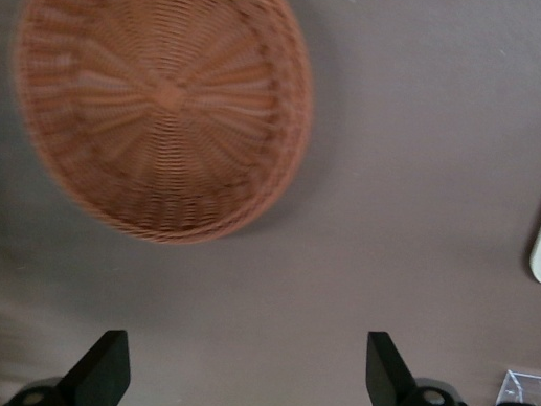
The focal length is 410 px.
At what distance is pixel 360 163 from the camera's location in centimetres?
42.8

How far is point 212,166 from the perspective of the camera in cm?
44.1

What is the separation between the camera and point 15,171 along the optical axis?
496 millimetres

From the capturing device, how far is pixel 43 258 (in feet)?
1.74

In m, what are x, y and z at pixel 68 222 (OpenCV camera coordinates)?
(-0.250, 0.024, 0.507)

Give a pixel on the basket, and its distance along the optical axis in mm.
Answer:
[163, 92], 425 mm

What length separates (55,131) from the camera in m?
0.43

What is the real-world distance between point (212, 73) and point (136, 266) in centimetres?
25.8

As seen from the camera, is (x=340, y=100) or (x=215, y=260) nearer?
(x=340, y=100)

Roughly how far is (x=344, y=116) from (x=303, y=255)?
0.17m

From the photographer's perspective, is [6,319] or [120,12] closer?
[120,12]

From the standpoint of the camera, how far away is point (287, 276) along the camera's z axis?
0.48 metres

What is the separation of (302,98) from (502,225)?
0.26 metres

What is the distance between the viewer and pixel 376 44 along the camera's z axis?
38.9 centimetres

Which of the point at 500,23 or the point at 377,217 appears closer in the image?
the point at 500,23

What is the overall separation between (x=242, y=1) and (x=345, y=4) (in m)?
0.10

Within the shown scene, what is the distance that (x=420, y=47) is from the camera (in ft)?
1.26

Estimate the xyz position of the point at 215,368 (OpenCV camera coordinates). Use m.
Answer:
(-0.075, 0.224, 0.546)
